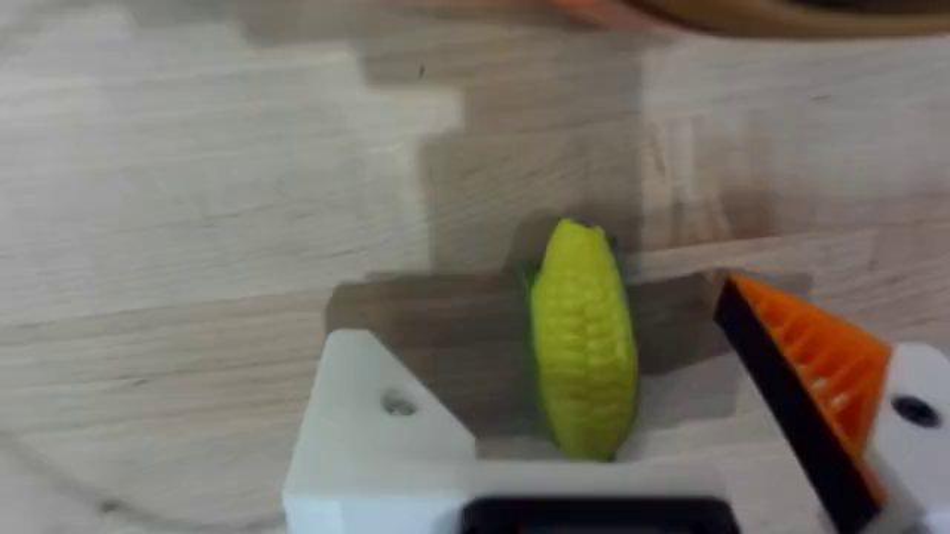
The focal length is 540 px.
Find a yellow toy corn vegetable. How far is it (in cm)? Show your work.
Pixel: (582, 328)
Opposite edges: (533, 347), (632, 333)
Span in pixels = √((632 - 533)² + (347 - 333)²) = 100 px
Real span ≈ 3.1 cm
Depth = focal length · real span / span in pixels = 540 · 3.1 / 100 = 16.7 cm
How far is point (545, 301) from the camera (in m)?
0.165
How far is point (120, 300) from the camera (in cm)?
17.4
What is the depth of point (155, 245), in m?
0.170
